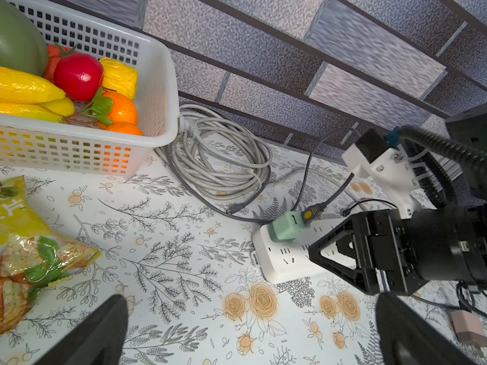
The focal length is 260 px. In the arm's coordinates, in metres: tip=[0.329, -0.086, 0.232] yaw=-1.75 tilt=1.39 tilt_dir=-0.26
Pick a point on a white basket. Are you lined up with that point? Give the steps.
White basket: at (39, 147)
Going straight down, the gripper lands: below the picture
Offset right in the picture ≈ -0.182 m
Offset up in the picture ≈ 0.182 m
Picture right, in the arm's axes = (cos(yaw), sin(yaw)) = (cos(-1.75), sin(-1.75)) = (-0.178, -0.984)
Picture up, in the arm's axes = (-sin(yaw), cos(yaw)) = (0.984, -0.178)
Move = offset right · picture right + offset up · picture up = -0.182 · (-0.178, -0.984) + 0.182 · (0.984, -0.178) = (0.211, 0.147) m
Target = tip + move = (0.329, -0.086) + (0.211, 0.147) = (0.540, 0.061) m
Length of the move = √(0.211² + 0.147²) = 0.257 m
Lined up (within 0.02 m)? 0.257 ≥ 0.02, so no
